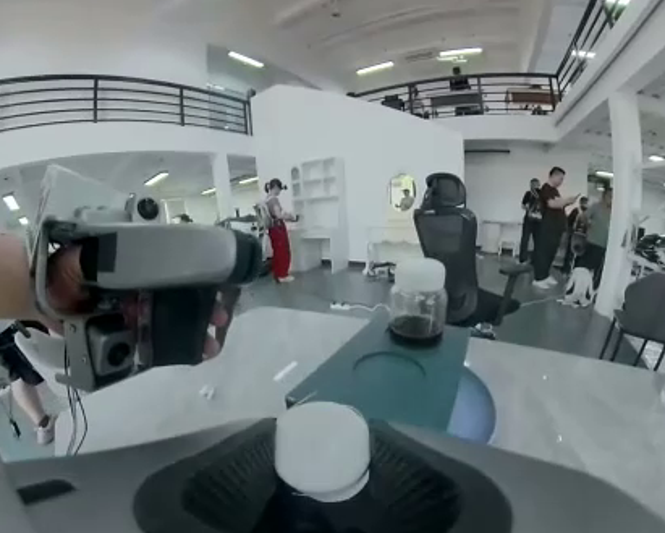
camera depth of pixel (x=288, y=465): 7 cm
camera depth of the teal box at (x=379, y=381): 24 cm
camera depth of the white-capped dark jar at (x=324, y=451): 8 cm
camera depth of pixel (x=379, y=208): 402 cm
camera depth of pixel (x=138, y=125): 307 cm
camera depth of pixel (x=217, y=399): 35 cm
